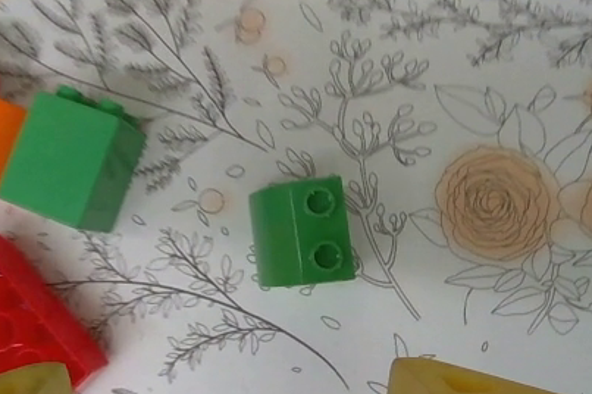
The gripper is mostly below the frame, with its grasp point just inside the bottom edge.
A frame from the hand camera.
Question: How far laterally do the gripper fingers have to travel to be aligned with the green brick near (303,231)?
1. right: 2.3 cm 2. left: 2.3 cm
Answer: 1.

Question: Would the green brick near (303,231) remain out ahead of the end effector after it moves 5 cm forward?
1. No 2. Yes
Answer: 2.

